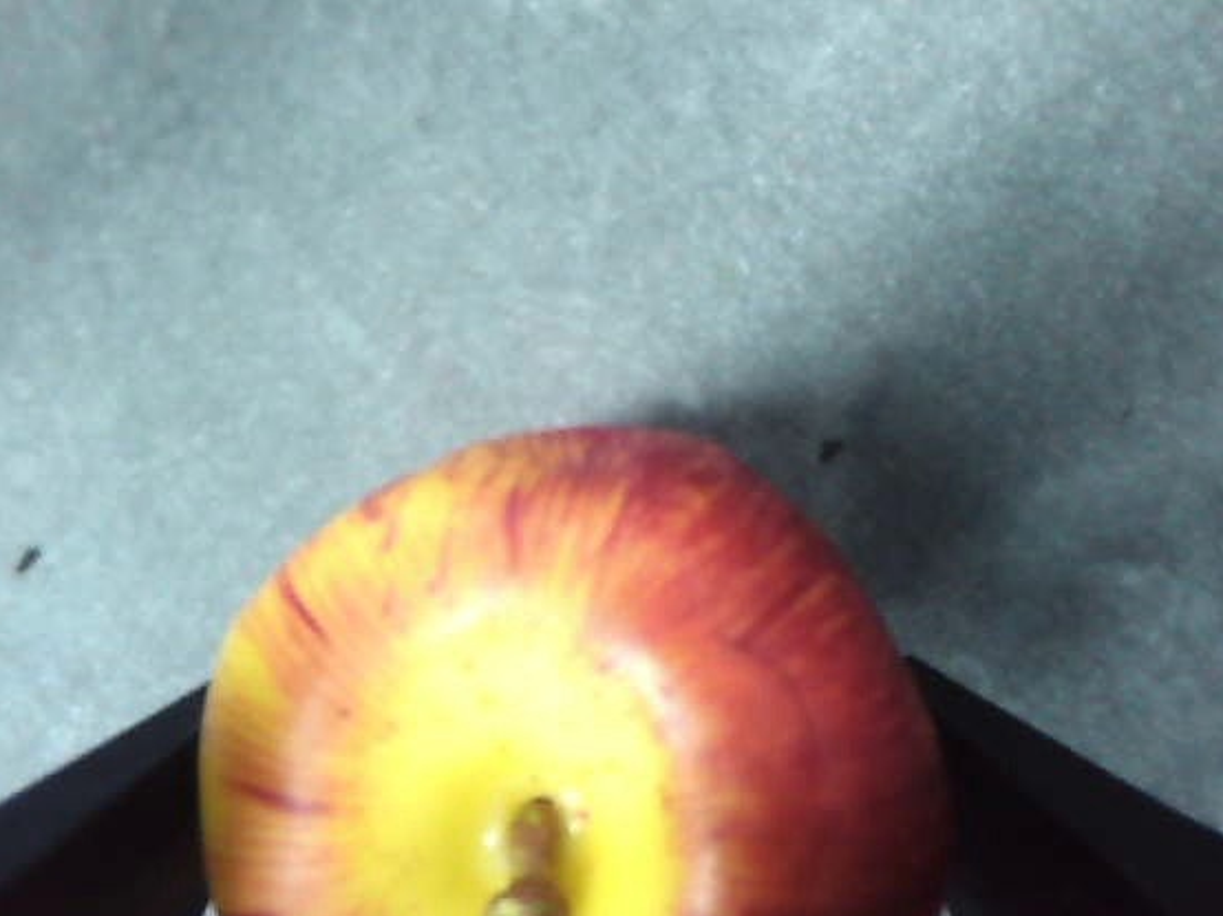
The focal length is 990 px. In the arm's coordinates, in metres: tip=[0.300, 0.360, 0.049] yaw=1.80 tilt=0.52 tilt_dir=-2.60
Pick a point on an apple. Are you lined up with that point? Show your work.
Apple: pixel (570, 716)
Spot straight below the gripper: (584, 693)
Gap right in the image ≈ 0.006 m
Gap up in the image ≈ 0.003 m
Image right, in the arm's axes = (cos(yaw), sin(yaw)) = (cos(1.80), sin(1.80)) = (-0.227, 0.974)
Image up, in the arm's axes = (-sin(yaw), cos(yaw)) = (-0.974, -0.227)
Move = gap right × image right + gap up × image up = 0.006 × (-0.227, 0.974) + 0.003 × (-0.974, -0.227) = (-0.004, 0.005) m
Goal = tip + move = (0.300, 0.360) + (-0.004, 0.005) = (0.296, 0.365) m
Length of the move = √((-0.004)² + 0.005²) = 0.006 m
Lined up (within 0.02 m)? 0.006 < 0.02, so yes
